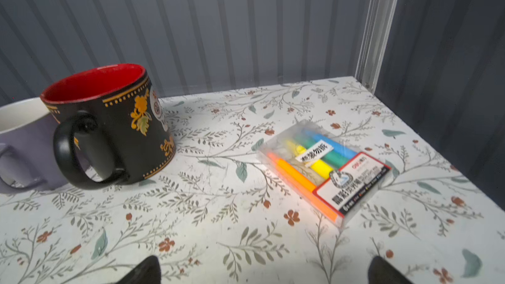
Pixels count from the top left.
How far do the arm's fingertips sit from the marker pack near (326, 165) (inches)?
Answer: ~6.7 in
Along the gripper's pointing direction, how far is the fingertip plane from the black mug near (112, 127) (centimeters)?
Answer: ~15.2 cm
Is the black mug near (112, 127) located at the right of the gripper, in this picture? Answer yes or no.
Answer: no
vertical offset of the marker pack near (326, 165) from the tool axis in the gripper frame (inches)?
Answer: down by 1.6 in
